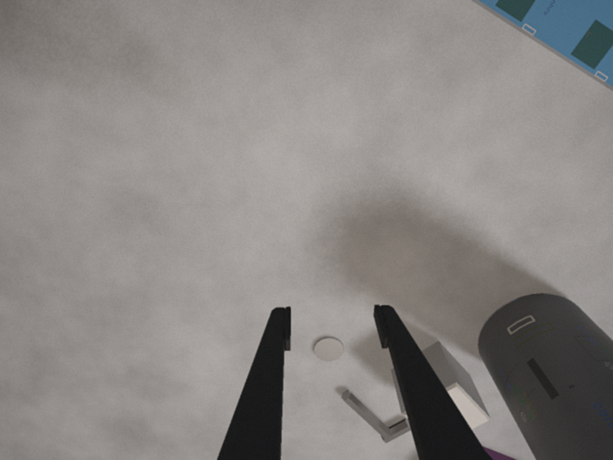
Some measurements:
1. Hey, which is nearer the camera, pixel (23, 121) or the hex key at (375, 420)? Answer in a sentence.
The closer one is pixel (23, 121).
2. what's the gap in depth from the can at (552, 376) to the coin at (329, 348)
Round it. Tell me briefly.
Just about 0.07 m.
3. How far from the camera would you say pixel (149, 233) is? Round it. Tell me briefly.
0.23 m or so.
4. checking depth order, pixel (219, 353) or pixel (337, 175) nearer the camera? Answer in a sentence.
Pixel (337, 175) is closer to the camera.
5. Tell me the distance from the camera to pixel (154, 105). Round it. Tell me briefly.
Approximately 0.20 m.
